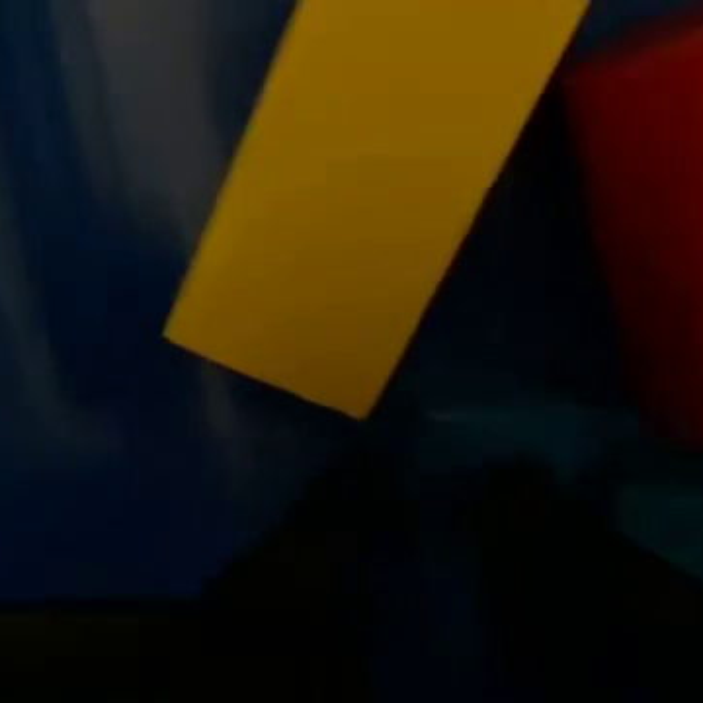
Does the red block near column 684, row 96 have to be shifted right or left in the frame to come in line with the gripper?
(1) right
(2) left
(2)

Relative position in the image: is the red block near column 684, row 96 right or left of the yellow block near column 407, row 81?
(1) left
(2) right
(2)

